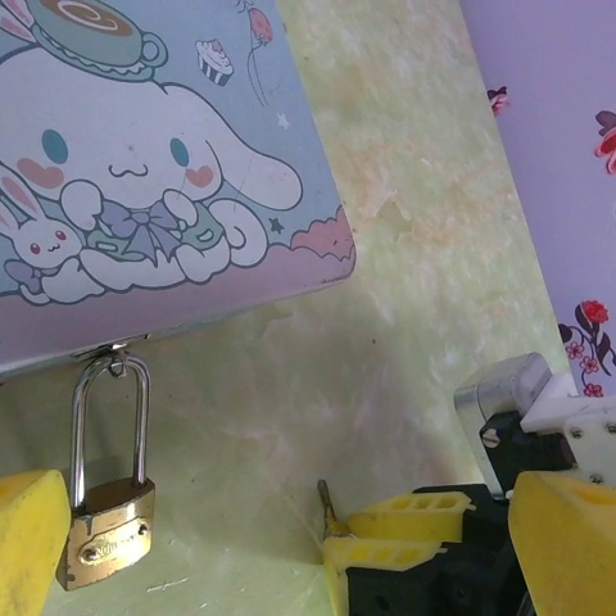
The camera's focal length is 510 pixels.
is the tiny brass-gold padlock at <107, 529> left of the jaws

yes

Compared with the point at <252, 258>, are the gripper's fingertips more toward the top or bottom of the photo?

The gripper's fingertips are nearer the bottom of the photo than the point at <252, 258>.

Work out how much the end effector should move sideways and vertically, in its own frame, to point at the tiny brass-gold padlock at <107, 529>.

Move 5.5 cm left and 6.0 cm down.

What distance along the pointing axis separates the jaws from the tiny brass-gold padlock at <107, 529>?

The tiny brass-gold padlock at <107, 529>: 3.0 cm.

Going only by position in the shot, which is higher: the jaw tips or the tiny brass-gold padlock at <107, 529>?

The jaw tips are higher in the shot.

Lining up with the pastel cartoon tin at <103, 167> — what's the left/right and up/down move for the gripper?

About 4.5 cm left and 4.3 cm up.

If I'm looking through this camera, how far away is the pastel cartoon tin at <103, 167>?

12.0 cm.

